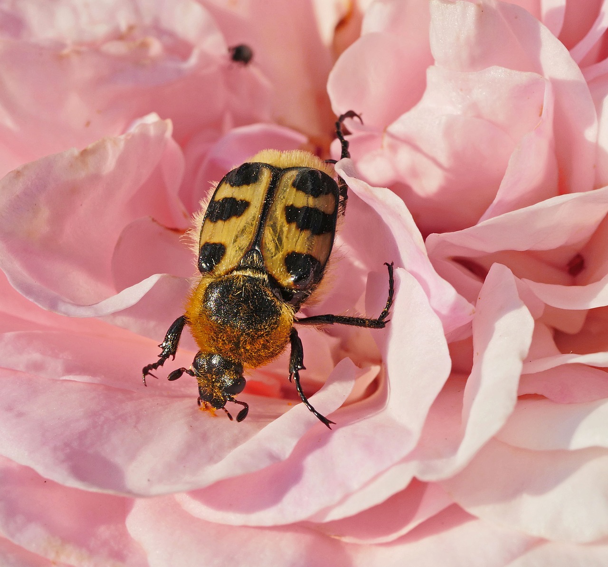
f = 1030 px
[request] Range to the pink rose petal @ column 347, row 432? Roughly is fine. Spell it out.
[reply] Five centimetres.
